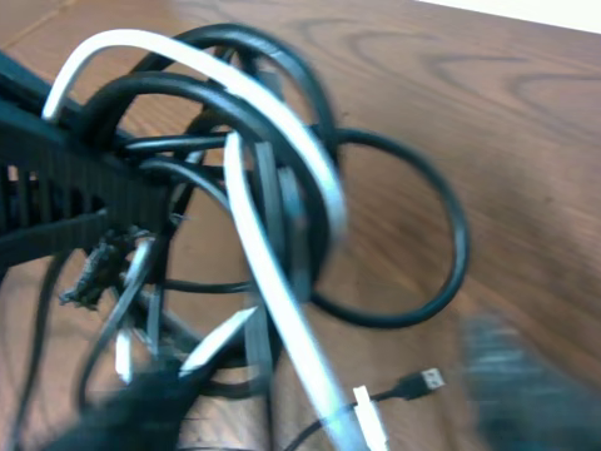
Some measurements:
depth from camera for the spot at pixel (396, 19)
50.2 centimeters
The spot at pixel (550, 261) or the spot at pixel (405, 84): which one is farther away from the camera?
The spot at pixel (405, 84)
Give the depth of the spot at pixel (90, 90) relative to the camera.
58.6 centimeters
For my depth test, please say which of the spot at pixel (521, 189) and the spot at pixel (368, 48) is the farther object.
The spot at pixel (368, 48)
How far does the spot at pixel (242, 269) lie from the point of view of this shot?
36.0 centimeters
